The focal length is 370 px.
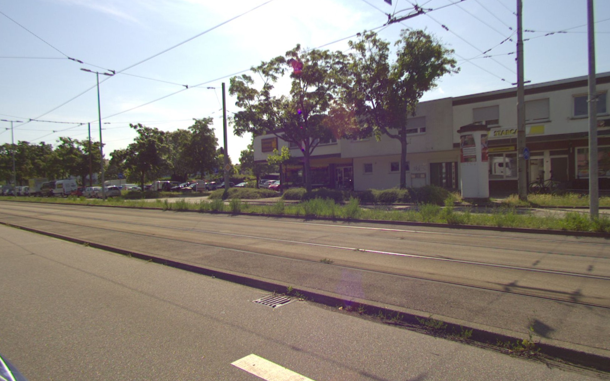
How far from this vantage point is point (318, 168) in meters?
38.2

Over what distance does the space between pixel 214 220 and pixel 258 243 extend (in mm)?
6796

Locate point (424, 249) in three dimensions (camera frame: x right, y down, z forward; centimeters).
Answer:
(246, 118, 771)

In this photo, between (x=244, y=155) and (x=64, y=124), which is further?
(x=244, y=155)

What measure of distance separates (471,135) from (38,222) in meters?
21.9

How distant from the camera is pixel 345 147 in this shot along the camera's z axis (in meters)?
33.5

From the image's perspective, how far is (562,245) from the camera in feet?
24.5

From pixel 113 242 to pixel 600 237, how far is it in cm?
1169

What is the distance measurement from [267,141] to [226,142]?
6.34 meters

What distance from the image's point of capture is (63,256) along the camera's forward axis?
8.59m

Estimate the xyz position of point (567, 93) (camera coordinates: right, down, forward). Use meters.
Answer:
(16.04, -5.79, 22.80)

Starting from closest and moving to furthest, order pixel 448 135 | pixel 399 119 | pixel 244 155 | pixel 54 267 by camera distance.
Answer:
1. pixel 54 267
2. pixel 399 119
3. pixel 448 135
4. pixel 244 155

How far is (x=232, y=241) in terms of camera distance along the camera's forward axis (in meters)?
9.49

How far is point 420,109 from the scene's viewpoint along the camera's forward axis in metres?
28.8

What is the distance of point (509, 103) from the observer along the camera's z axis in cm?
2488

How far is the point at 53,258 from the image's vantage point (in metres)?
8.33

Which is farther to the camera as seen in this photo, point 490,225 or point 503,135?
point 503,135

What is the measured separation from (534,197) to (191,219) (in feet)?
56.0

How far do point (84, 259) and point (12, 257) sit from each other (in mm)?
1861

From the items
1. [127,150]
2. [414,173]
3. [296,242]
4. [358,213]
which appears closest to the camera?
[296,242]

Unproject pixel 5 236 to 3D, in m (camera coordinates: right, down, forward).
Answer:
(-10.48, 1.55, 12.96)

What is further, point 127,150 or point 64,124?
point 127,150

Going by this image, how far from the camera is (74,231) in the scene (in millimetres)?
12946
